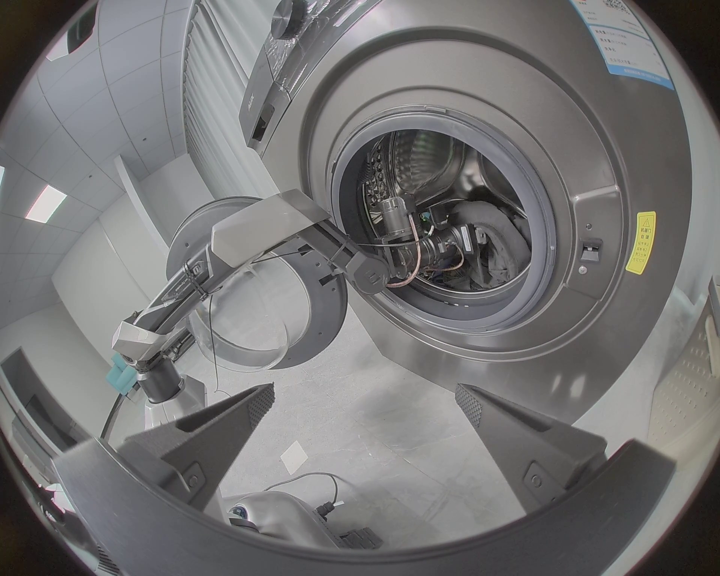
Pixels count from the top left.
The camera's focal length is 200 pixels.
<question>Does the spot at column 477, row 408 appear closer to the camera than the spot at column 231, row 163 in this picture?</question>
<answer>Yep.</answer>
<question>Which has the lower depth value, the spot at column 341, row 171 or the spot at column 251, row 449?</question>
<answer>The spot at column 341, row 171, by the look of it.</answer>
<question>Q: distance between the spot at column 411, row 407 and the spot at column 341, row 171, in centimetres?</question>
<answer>roughly 59.9 centimeters</answer>
